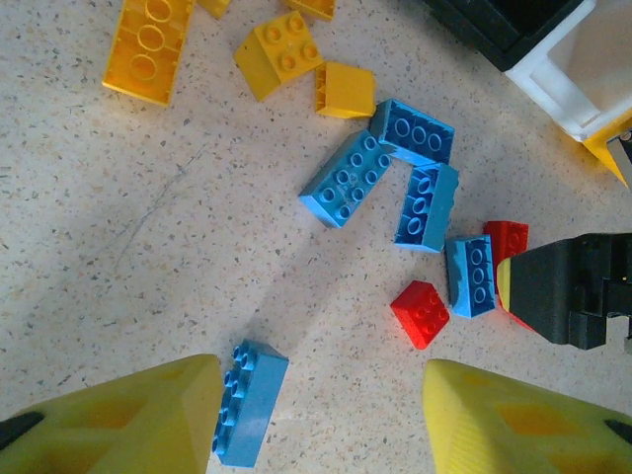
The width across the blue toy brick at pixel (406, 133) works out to 3.6 cm.
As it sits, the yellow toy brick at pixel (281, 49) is 4.2 cm tall.
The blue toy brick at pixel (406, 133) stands 2.5 cm high.
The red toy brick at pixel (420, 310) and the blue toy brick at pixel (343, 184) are 11.3 cm apart.
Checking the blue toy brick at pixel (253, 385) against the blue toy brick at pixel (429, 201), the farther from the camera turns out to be the blue toy brick at pixel (429, 201).
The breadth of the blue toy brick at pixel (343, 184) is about 3.4 cm.
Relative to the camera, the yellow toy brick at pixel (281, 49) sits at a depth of 21.0 cm.
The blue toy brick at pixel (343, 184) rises 2.4 cm from the tabletop.
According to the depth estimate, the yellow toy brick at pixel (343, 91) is 25.5 cm from the camera.
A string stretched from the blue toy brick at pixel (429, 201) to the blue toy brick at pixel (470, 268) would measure 7.1 cm.
